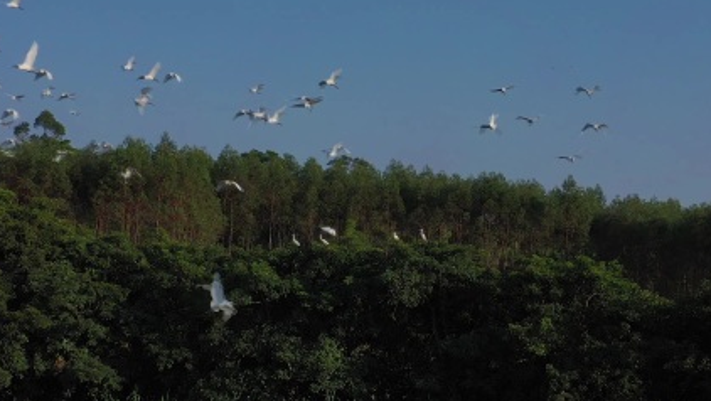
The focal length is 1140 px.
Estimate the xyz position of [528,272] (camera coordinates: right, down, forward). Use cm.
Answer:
(160, 66, 1048)

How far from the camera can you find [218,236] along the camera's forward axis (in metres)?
23.6

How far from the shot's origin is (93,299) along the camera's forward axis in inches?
453

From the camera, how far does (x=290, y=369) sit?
10.3 meters

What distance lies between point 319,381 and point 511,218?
13.6 metres

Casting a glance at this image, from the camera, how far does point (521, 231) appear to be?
915 inches

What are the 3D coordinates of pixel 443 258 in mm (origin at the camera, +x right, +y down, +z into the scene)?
(856, 562, 11004)

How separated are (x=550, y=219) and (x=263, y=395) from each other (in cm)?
1365

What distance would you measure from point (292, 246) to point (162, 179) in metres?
10.6

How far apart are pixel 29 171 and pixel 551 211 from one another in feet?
33.7

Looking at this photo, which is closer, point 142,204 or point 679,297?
point 679,297

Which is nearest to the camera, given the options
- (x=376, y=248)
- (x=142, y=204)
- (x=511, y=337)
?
(x=511, y=337)

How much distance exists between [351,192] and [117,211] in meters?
4.89

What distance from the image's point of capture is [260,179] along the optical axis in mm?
24137

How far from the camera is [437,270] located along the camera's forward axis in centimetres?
1078

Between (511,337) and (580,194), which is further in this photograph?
(580,194)

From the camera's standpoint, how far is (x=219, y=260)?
1192cm

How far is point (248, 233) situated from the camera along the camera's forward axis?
24023 mm

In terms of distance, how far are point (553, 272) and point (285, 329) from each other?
2.56 metres

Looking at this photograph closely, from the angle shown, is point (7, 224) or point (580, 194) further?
point (580, 194)

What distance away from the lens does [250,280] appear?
1090 centimetres

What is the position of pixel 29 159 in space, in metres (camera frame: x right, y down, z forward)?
(-6.26, -0.80, 22.27)

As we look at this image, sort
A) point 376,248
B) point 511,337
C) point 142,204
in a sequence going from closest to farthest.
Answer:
point 511,337 < point 376,248 < point 142,204
